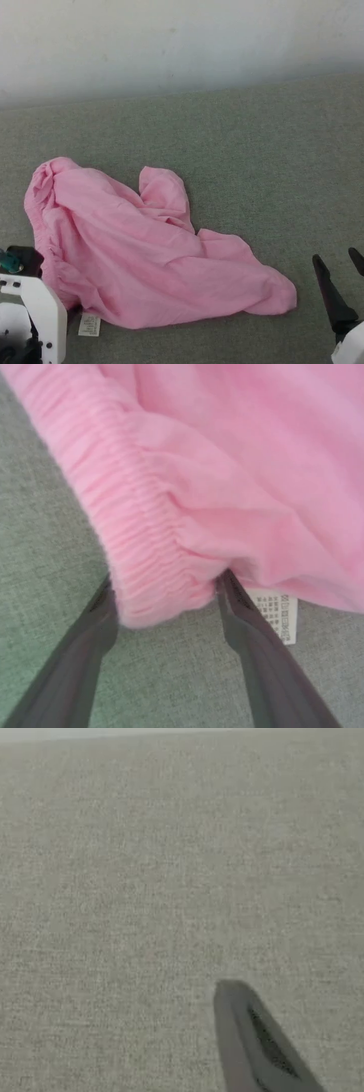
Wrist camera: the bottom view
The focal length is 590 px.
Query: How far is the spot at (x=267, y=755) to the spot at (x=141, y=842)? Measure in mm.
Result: 130 millimetres.
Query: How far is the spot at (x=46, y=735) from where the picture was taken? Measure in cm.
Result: 57.5 centimetres.
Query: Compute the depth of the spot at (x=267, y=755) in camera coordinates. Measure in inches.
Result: 15.6 inches.
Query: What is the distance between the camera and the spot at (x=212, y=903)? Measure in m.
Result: 0.277 metres.
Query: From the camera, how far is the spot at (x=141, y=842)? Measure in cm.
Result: 31.2 centimetres.
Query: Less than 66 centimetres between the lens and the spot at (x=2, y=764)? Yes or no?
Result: Yes.
